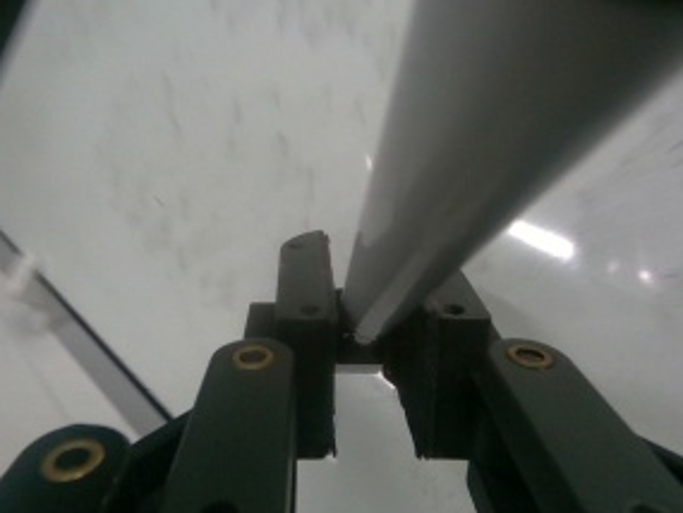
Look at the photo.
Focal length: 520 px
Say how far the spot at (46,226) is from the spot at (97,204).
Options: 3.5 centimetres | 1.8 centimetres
3.5 centimetres
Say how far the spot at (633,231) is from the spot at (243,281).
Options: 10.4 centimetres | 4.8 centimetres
10.4 centimetres
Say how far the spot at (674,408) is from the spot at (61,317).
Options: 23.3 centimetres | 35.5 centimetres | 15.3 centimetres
23.3 centimetres
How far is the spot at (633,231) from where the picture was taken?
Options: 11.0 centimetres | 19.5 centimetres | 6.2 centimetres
11.0 centimetres
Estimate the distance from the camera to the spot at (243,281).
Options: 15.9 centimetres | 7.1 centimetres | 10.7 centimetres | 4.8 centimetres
15.9 centimetres
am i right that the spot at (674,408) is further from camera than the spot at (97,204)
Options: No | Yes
No
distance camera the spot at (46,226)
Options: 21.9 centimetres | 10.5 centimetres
21.9 centimetres
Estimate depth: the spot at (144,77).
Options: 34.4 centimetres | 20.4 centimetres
20.4 centimetres
